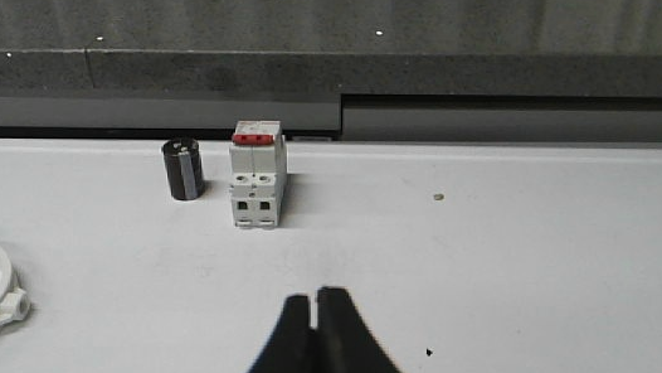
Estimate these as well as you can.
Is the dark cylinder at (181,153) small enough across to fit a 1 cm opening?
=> No.
